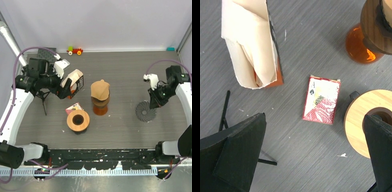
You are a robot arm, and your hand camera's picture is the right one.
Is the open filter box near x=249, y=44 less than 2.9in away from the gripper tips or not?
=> No
